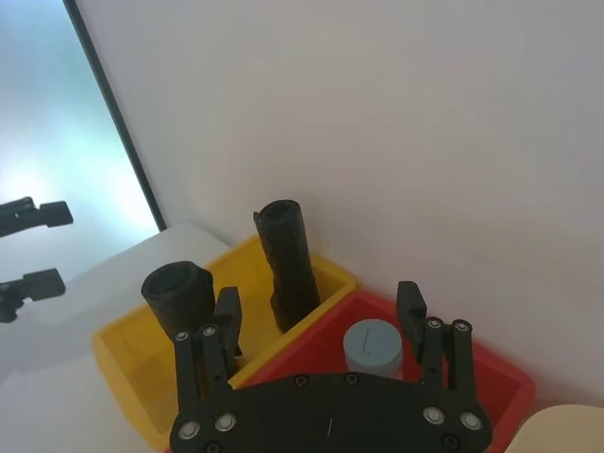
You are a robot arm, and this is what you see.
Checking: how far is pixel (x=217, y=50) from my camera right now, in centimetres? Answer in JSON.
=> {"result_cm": 42}
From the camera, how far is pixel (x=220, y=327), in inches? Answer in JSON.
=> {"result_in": 6}
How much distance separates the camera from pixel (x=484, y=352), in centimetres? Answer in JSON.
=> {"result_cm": 30}
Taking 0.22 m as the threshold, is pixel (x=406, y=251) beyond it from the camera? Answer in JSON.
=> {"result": true}
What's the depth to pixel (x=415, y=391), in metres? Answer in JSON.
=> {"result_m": 0.11}
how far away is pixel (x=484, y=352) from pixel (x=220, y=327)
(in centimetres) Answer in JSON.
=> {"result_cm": 25}
